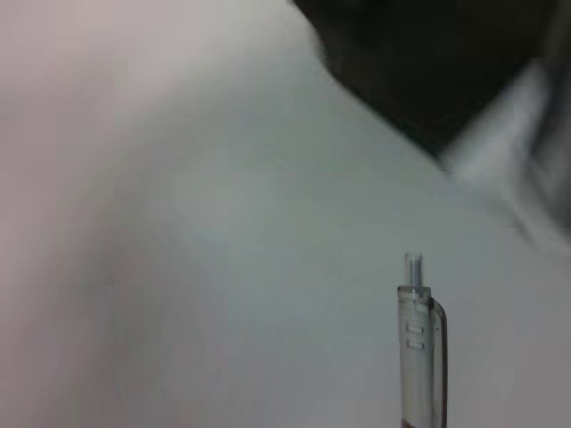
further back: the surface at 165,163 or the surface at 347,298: the surface at 165,163
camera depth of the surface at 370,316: 29 centimetres
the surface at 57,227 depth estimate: 34 centimetres
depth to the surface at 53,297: 32 centimetres
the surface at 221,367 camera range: 29 centimetres
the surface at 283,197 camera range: 33 centimetres
